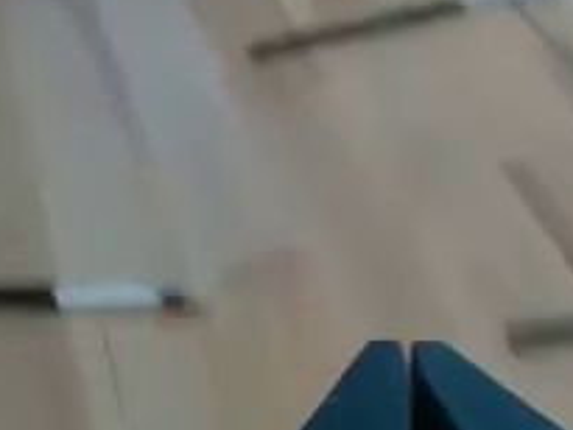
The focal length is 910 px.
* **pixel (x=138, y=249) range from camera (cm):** 36.0
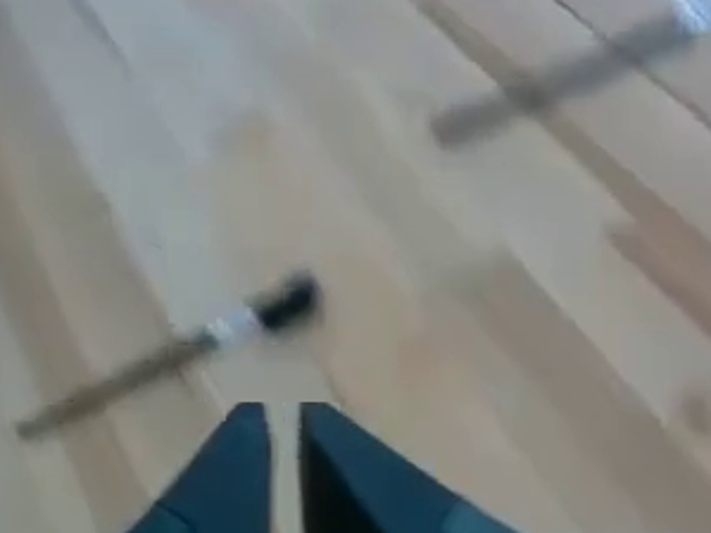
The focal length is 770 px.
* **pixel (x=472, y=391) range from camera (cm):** 30.3
